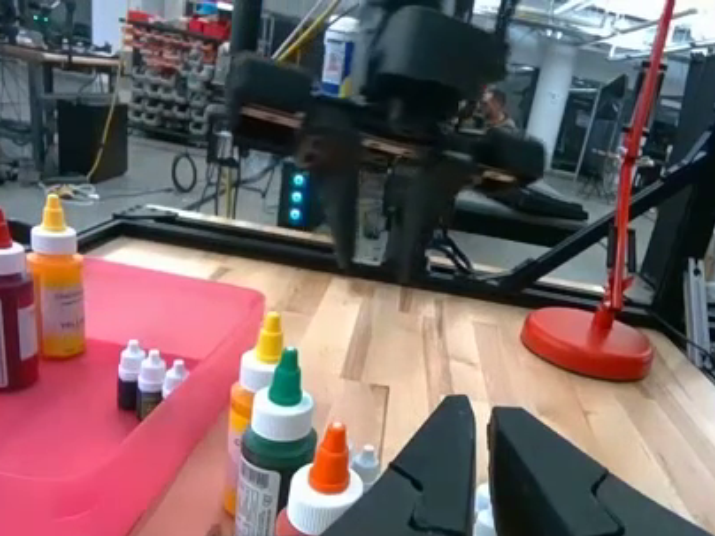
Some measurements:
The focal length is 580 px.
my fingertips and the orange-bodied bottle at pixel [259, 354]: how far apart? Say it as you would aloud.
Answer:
eight inches
